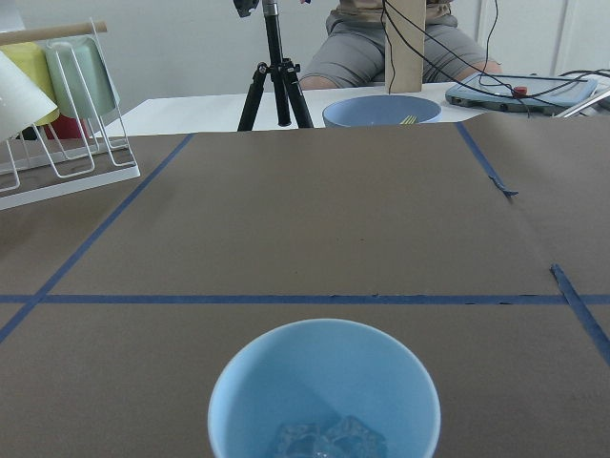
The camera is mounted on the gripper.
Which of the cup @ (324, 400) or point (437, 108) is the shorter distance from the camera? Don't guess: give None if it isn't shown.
the cup @ (324, 400)
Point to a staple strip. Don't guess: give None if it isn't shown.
None
